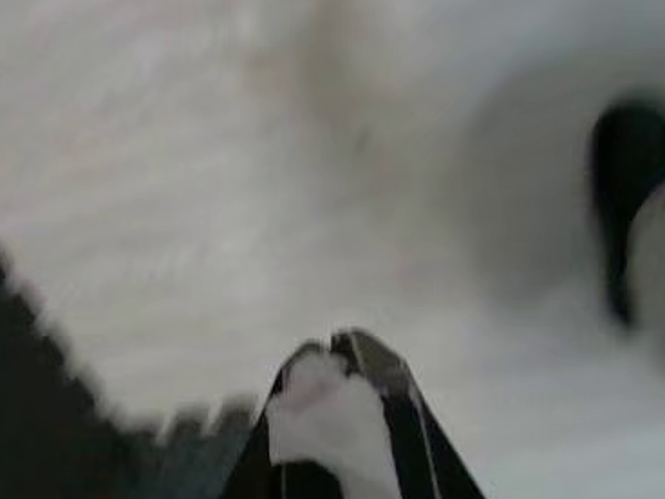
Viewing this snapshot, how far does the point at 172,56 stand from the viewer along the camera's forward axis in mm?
699

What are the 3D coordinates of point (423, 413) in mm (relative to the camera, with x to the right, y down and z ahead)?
(10, 18, 83)

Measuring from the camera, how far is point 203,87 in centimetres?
69.5

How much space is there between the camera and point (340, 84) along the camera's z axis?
0.66 m

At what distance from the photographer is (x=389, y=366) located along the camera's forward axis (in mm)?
90

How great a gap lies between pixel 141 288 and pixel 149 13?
27.1 cm

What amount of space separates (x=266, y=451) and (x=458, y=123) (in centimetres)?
57.5

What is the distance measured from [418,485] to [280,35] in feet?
2.07

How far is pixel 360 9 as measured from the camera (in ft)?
2.11

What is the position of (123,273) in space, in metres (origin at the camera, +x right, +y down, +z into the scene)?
(-0.215, 0.025, 0.745)

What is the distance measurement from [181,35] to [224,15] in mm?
49

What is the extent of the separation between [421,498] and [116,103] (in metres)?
0.71

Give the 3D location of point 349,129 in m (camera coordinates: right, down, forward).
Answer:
(0.015, -0.107, 0.661)

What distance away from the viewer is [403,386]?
8.6cm

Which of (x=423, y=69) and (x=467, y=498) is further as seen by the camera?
(x=423, y=69)

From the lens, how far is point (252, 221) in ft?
2.27

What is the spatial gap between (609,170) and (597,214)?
0.04 m

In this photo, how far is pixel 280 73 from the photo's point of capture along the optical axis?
0.67m

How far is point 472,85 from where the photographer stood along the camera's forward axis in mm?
626
